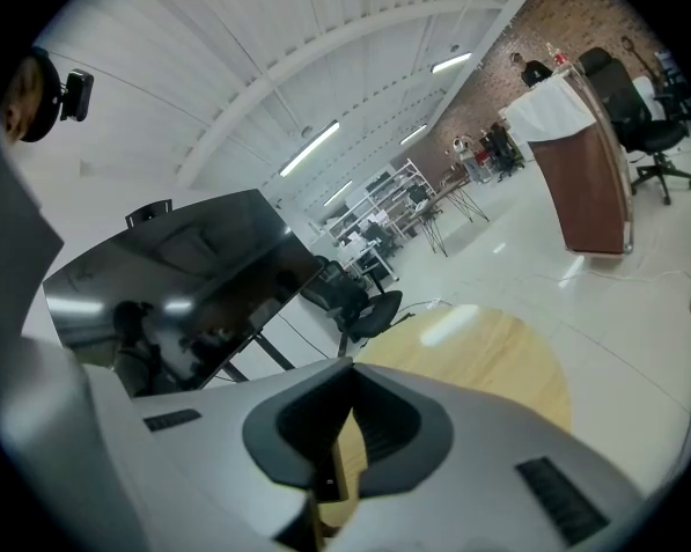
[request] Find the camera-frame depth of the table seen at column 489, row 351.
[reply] 23.9 cm
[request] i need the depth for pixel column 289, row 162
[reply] 210.9 cm
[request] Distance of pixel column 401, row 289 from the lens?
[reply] 234.8 cm
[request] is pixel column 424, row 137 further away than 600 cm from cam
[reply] no
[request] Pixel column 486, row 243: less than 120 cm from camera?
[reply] no
